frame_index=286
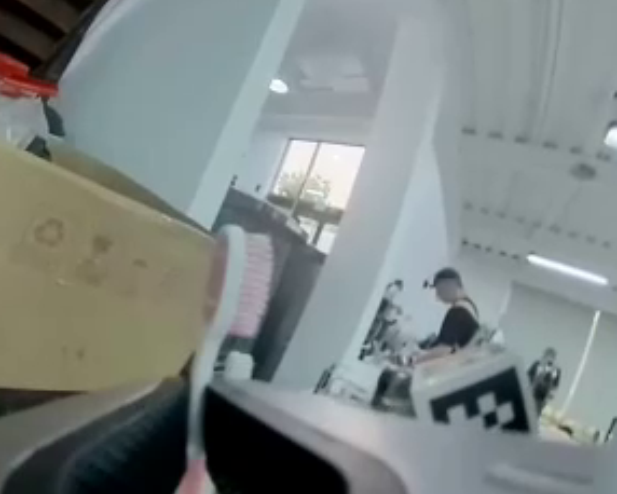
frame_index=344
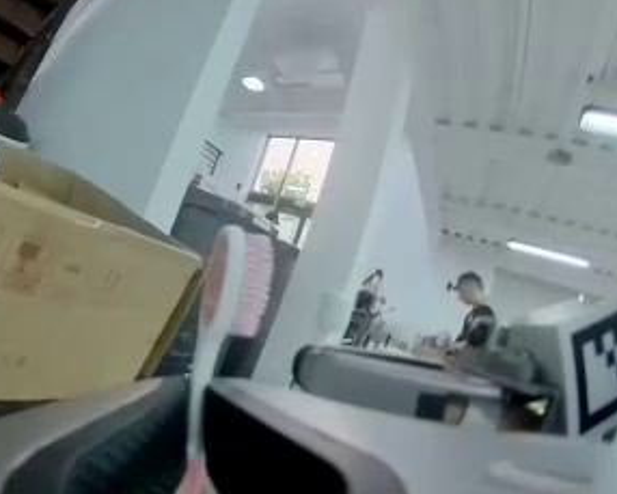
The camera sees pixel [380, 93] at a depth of 151.3 cm.
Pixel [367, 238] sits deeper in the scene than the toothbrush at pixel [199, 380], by 135.6 cm.
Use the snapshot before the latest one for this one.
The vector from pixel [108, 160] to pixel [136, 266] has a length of 83.8 cm.
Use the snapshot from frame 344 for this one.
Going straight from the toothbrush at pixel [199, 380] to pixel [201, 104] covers 78.7 cm.
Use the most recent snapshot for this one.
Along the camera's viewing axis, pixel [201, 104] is 74.0 cm out.
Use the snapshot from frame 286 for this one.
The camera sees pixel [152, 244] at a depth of 37.0 cm.
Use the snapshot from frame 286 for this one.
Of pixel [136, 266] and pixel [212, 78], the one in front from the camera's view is pixel [136, 266].
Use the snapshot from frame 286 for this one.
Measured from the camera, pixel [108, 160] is 96.5 cm away.
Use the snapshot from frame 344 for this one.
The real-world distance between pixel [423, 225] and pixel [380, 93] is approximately 322.4 cm.
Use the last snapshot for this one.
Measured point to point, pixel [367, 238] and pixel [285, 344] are 56.9 cm apart.
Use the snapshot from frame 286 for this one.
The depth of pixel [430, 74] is 153.2 cm.
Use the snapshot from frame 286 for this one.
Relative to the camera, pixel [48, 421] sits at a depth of 5.9 cm.
